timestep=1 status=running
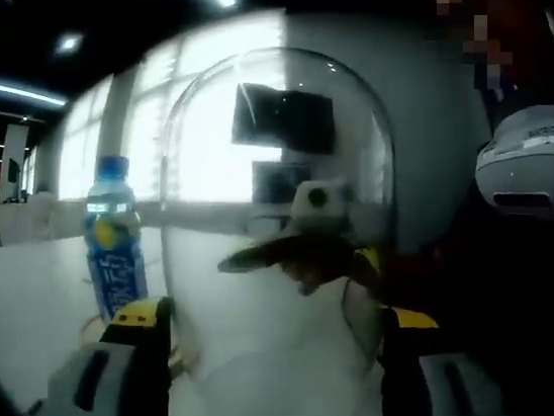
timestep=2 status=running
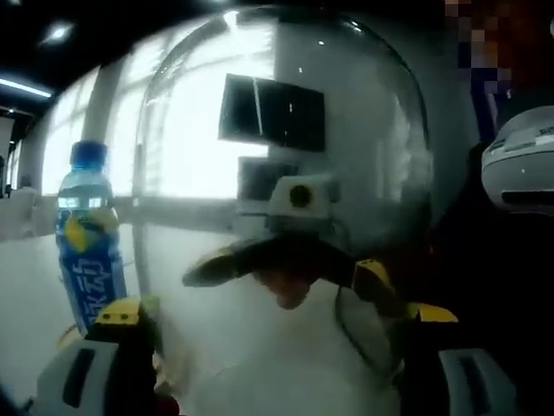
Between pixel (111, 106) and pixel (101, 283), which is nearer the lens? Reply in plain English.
Of the two, pixel (101, 283) and pixel (111, 106), the one nearest the camera is pixel (101, 283).

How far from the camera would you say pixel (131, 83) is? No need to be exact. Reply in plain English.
Measured from the camera, pixel (131, 83) is 1.6 m away.

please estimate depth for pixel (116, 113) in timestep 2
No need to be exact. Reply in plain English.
The distance from the camera to pixel (116, 113) in timestep 2 comes out to 1.6 m.

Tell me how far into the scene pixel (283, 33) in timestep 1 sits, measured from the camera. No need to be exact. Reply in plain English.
The camera sees pixel (283, 33) in timestep 1 at a depth of 1.5 m.

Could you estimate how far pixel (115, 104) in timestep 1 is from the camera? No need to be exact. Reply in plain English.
The range from the camera to pixel (115, 104) in timestep 1 is 1.9 m.

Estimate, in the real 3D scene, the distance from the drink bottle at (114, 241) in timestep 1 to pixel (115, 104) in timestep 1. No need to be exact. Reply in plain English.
The straight-line distance between the drink bottle at (114, 241) in timestep 1 and pixel (115, 104) in timestep 1 is 2.9 m.

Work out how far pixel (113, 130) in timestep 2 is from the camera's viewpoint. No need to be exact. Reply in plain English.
Along the camera's viewing axis, pixel (113, 130) in timestep 2 is 1.6 m out.

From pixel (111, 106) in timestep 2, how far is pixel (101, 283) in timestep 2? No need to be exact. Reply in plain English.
Taking depth into account, pixel (111, 106) in timestep 2 and pixel (101, 283) in timestep 2 are 2.5 m apart.

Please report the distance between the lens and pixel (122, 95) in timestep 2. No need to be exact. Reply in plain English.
The z-distance from the camera to pixel (122, 95) in timestep 2 is 1.6 m.

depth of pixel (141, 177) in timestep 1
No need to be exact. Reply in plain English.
The distance from the camera to pixel (141, 177) in timestep 1 comes out to 1.7 m.

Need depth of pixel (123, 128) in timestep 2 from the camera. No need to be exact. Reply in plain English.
The camera sees pixel (123, 128) in timestep 2 at a depth of 1.6 m.

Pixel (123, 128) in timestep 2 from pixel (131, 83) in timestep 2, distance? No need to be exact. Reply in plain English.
The segment joining pixel (123, 128) in timestep 2 and pixel (131, 83) in timestep 2 has a length of 0.5 m.

